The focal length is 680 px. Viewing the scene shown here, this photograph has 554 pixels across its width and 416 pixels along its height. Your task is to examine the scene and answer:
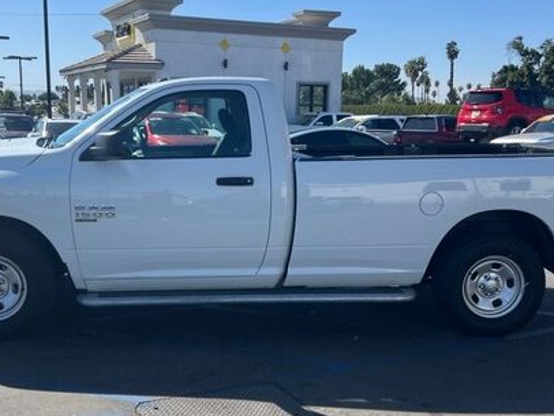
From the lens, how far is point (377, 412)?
423cm

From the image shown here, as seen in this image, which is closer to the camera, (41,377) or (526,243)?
(41,377)

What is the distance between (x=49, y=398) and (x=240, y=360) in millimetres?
1412

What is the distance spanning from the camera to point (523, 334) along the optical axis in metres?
5.83

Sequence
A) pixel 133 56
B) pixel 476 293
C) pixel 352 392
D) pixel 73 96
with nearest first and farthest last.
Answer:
pixel 352 392 < pixel 476 293 < pixel 133 56 < pixel 73 96

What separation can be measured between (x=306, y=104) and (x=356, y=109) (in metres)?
18.5

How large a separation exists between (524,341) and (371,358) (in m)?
1.38

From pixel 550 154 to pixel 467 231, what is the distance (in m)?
0.94

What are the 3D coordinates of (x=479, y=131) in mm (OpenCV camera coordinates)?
(7007, -2645, 24399)

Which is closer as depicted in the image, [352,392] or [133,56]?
[352,392]

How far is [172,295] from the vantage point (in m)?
5.20

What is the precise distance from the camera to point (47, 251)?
16.7 feet

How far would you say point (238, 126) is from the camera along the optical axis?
520cm

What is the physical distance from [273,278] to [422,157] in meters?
1.47

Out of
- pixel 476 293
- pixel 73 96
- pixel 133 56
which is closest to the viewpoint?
pixel 476 293

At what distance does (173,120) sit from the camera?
209 inches

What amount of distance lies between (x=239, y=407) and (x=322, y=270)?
1.47 metres

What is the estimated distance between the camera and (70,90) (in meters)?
37.9

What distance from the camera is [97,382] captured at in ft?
14.8

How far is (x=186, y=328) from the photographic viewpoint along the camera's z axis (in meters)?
5.70

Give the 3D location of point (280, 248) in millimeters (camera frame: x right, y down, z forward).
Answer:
(24, 313, 5231)

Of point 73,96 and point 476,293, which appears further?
point 73,96

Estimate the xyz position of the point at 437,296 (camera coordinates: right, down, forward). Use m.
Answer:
(1.30, 0.72, 5.64)
